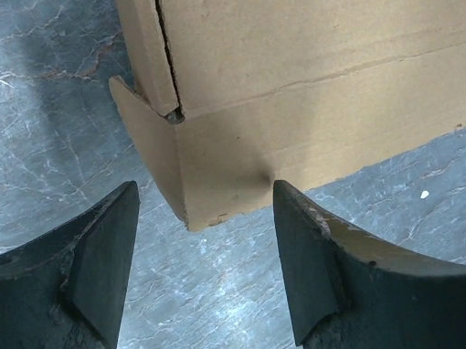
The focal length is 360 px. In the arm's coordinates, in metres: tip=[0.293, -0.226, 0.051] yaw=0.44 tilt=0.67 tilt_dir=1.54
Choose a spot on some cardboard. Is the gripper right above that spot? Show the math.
Cardboard: at (305, 52)
Spot straight below the gripper: (200, 188)
Error right in the image ≈ 0.030 m
Error up in the image ≈ 0.056 m
Image right, in the arm's axes = (cos(yaw), sin(yaw)) = (cos(0.44), sin(0.44)) = (0.905, 0.426)
Image up, in the arm's axes = (-sin(yaw), cos(yaw)) = (-0.426, 0.905)
Move = error right × image right + error up × image up = 0.030 × (0.905, 0.426) + 0.056 × (-0.426, 0.905) = (0.003, 0.063) m
New position = tip + move = (0.293, -0.226) + (0.003, 0.063) = (0.296, -0.163) m
Distance to move = √(0.003² + 0.063²) = 0.063 m
Lined up (within 0.02 m)? 0.063 ≥ 0.02, so no
